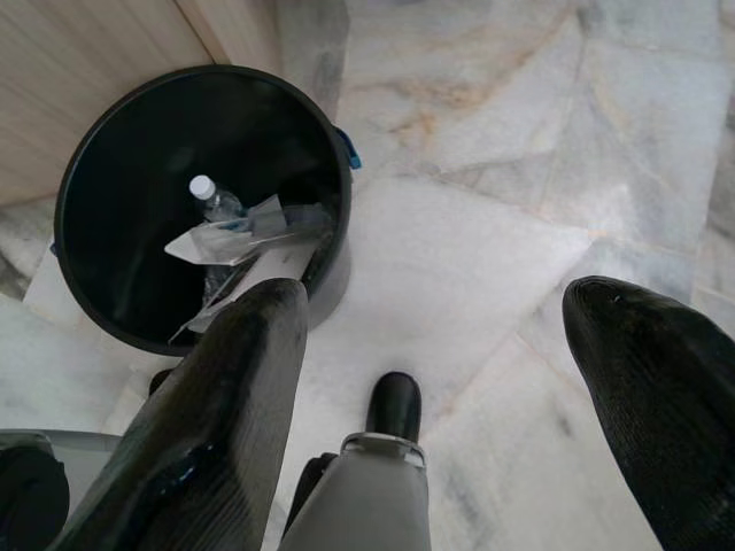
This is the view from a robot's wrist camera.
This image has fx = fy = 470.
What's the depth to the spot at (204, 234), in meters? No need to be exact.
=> 0.60
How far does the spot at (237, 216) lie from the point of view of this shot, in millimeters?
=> 630
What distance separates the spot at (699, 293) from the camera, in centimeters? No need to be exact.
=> 68
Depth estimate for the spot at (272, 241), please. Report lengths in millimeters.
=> 573
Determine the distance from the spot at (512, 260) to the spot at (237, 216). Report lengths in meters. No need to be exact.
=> 0.40
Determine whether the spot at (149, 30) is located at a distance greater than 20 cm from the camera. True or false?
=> true
